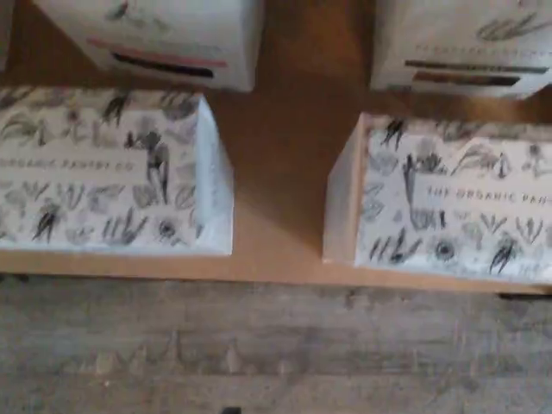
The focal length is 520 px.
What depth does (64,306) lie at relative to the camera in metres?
0.456

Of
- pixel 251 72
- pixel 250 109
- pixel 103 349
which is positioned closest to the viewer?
pixel 251 72

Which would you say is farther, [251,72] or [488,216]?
[251,72]

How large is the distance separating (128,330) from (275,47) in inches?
10.58

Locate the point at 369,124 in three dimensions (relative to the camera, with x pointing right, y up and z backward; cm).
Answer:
(3.5, 3.8, -21.4)

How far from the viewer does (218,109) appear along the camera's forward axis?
15.77 inches

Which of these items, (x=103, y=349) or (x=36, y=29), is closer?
(x=36, y=29)

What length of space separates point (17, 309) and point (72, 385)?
0.082 m

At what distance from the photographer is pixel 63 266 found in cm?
39.3

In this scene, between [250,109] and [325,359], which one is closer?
[250,109]

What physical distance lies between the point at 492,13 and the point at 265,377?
1.082 ft

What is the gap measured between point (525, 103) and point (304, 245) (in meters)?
0.204

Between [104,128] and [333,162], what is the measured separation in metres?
0.221

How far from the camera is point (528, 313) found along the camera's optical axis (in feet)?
1.535

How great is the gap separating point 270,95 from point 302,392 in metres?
0.253

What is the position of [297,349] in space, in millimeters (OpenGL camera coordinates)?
(12, -117, -457)

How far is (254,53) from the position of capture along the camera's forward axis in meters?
0.370

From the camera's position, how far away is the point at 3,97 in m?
0.214

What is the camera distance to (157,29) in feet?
0.985

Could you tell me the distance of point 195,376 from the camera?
452 millimetres

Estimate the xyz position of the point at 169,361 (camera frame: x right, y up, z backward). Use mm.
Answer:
(-99, -126, -453)

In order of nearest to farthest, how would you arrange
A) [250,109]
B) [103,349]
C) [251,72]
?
[251,72]
[250,109]
[103,349]

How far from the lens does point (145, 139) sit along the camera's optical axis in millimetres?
210
